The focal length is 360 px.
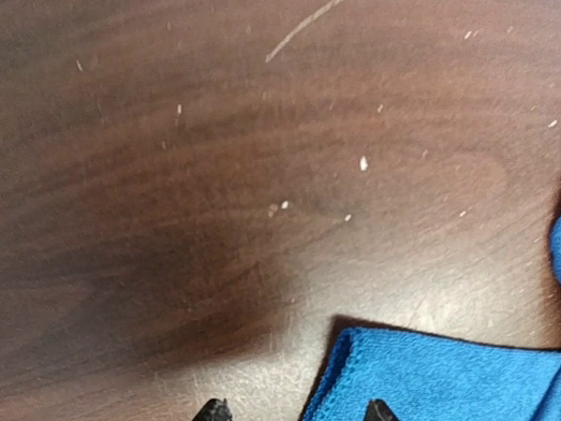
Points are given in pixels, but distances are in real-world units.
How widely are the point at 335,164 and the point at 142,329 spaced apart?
0.310 ft

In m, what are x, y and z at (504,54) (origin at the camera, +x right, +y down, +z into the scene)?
(0.113, -0.082, 0.149)

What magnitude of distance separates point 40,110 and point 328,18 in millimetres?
118

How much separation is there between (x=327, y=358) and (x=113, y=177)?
10.6 cm

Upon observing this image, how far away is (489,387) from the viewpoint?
144 mm

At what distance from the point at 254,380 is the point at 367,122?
0.109 meters

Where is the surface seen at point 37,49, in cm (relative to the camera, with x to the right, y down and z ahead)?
(-9.6, -6.5, 11.2)

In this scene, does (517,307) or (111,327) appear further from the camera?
(517,307)

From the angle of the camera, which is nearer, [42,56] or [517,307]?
[42,56]

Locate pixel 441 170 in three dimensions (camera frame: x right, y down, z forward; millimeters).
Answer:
(68, -18, 142)

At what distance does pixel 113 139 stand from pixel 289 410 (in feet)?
0.411

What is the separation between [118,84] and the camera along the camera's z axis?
11.9 centimetres

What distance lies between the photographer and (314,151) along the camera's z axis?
13.2 cm

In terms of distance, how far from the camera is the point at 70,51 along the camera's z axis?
0.376ft

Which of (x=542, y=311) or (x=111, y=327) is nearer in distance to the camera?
(x=111, y=327)

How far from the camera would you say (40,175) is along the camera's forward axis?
11.4cm

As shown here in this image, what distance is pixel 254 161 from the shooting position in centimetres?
12.8

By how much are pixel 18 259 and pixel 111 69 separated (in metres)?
0.080

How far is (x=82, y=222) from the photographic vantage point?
0.385 feet

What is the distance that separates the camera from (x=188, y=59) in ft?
0.404

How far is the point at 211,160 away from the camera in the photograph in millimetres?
126
